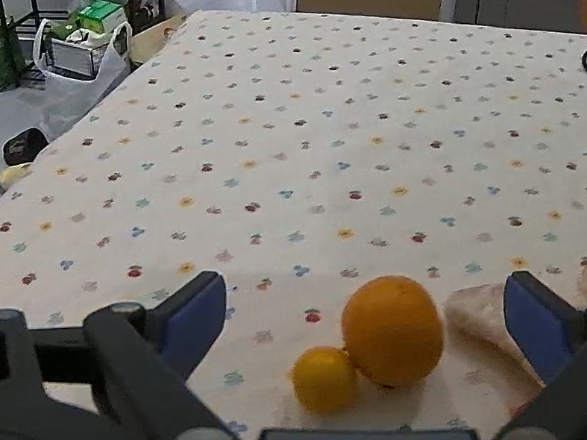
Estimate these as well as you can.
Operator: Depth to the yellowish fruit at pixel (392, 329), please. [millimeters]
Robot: ~197 mm.
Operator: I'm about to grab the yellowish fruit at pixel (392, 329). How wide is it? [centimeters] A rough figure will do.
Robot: ~4 cm.
